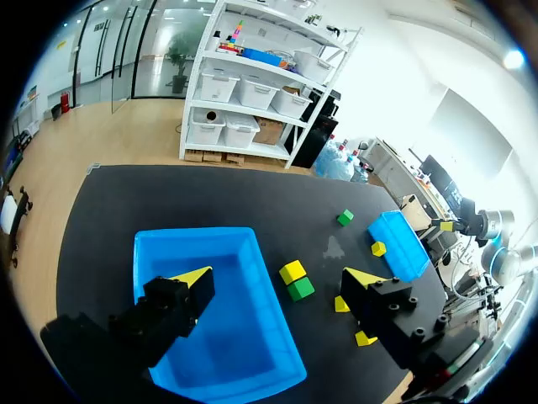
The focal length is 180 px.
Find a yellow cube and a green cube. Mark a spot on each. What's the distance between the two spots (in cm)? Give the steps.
Yellow cube: at (292, 271), depth ≈ 28.0 cm
Green cube: at (301, 288), depth ≈ 26.6 cm
Difference across the image ≈ 3.0 cm
Depth difference = 28.0 - 26.6 = 1.4 cm
Total distance = sqrt(difference across the image^2 + depth difference^2) = sqrt(3.0^2 + 1.4^2) = 3.3 cm
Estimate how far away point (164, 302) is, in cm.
6.1
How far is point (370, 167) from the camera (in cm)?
197.1
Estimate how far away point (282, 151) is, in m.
1.823
